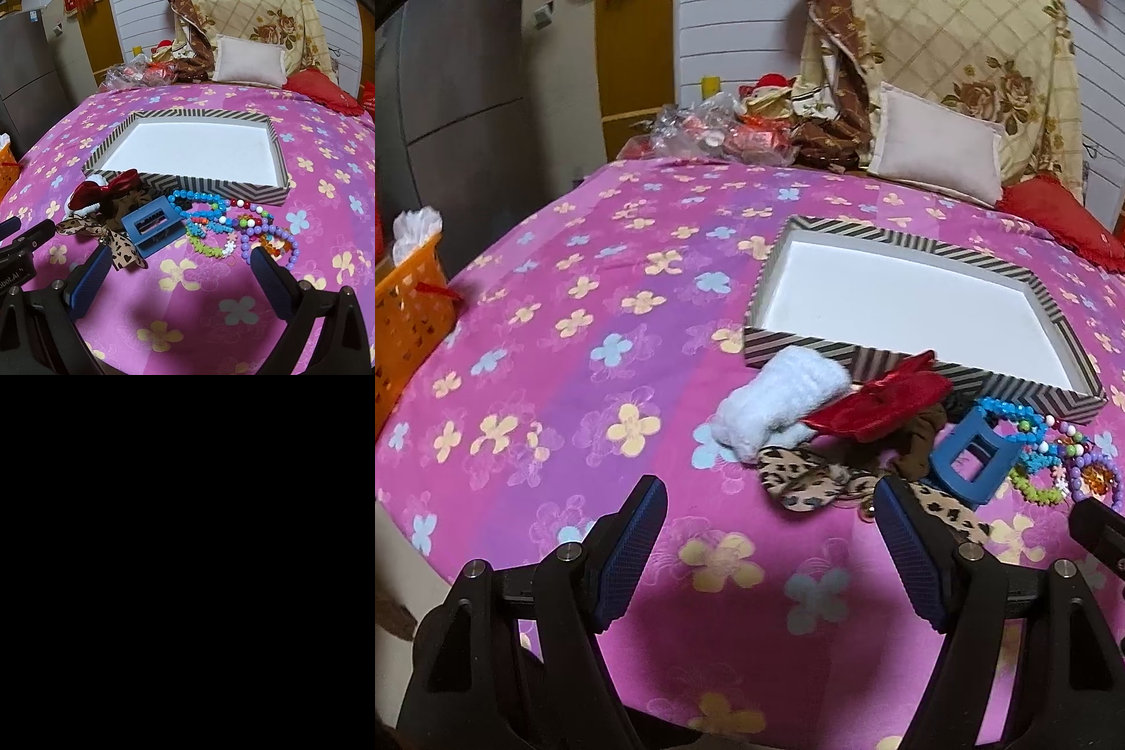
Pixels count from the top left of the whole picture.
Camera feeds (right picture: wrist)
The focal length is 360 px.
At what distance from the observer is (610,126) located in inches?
42.68

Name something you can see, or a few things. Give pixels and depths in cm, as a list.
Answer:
- leopard-print bow (810, 479): 17.4 cm
- brown scrunchie (914, 439): 18.7 cm
- striped box (870, 361): 23.7 cm
- red bow (885, 398): 15.2 cm
- pale blue fluffy scrunchie (781, 398): 20.3 cm

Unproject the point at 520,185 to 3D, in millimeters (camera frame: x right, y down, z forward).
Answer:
(-866, -711, 983)

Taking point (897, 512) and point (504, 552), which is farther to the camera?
point (504, 552)

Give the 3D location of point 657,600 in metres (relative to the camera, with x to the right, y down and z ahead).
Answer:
(-0.051, 0.119, 0.158)

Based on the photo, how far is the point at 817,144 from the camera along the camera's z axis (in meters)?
0.795

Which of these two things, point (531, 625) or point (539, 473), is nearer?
point (531, 625)

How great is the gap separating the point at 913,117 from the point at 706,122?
60.6 centimetres

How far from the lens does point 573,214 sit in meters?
0.543

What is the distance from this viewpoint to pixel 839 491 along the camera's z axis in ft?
0.565

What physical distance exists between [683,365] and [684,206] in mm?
366

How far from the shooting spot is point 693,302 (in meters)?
0.334

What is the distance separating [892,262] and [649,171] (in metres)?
0.584

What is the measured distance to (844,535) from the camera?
0.595 feet

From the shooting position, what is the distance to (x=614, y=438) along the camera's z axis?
0.756ft

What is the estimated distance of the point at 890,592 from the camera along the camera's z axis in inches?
6.12

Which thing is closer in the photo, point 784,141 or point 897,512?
point 897,512

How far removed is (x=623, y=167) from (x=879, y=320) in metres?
0.704
